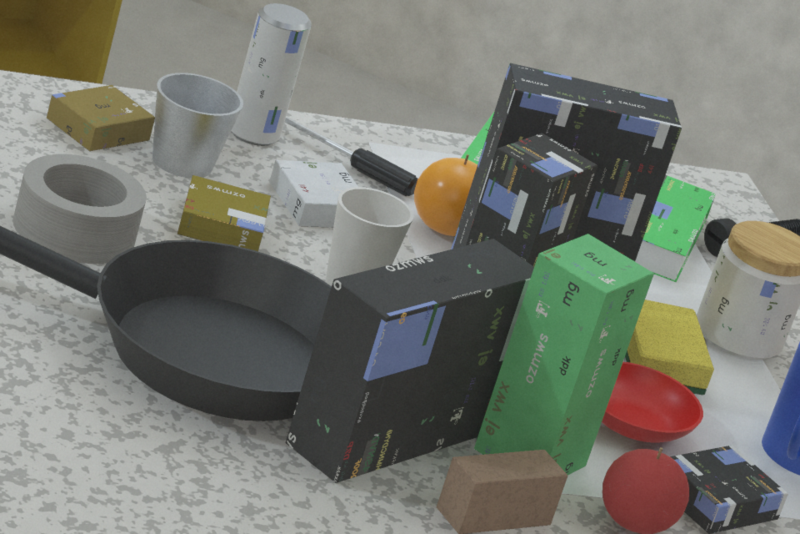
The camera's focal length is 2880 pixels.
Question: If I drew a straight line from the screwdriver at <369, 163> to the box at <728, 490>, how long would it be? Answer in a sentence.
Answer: It comes to 0.58 meters.

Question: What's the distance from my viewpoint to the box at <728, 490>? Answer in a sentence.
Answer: The camera is 2.44 meters from the box at <728, 490>.

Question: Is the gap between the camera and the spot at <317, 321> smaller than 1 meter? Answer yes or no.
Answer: No

